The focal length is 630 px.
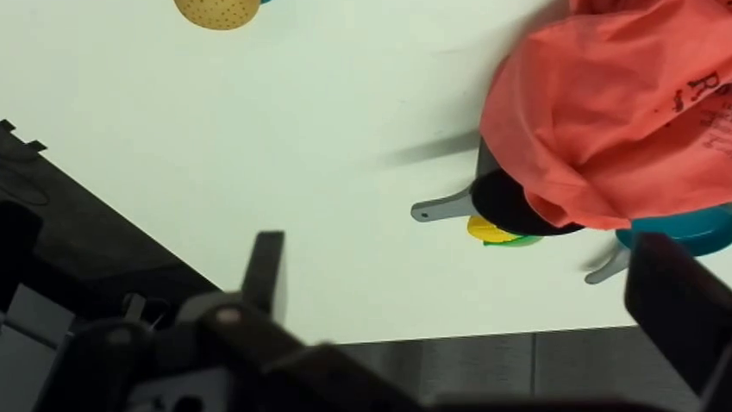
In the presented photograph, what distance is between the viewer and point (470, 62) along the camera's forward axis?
56.0 centimetres

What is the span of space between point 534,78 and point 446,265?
40.1 cm

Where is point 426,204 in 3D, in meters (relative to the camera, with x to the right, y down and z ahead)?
(0.060, -0.002, 0.637)

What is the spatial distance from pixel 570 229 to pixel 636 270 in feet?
1.607

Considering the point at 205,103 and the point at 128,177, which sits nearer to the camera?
the point at 205,103

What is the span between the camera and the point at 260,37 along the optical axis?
0.570m

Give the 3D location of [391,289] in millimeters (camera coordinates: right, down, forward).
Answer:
(36, 124, 956)

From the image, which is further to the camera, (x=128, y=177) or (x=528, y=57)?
(x=128, y=177)

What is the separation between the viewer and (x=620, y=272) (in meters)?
0.807

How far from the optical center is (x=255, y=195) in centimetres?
79.4

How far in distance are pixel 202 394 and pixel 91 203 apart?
8.446ft

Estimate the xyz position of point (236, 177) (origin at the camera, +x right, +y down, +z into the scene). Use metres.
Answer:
(-0.159, -0.036, 0.767)

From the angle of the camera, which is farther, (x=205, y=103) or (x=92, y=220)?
(x=92, y=220)

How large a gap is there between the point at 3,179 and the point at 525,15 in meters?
2.446

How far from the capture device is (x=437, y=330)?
1053mm

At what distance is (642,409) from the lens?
0.098 meters

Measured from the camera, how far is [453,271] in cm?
87.9

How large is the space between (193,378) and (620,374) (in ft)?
4.808

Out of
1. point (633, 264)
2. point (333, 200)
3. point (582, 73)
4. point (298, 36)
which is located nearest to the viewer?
point (633, 264)

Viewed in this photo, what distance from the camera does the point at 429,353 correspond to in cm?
136.8

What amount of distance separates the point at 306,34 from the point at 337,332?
68.4 cm

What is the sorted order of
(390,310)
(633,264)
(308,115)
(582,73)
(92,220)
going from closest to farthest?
1. (633,264)
2. (582,73)
3. (308,115)
4. (390,310)
5. (92,220)

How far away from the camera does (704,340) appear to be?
133 mm
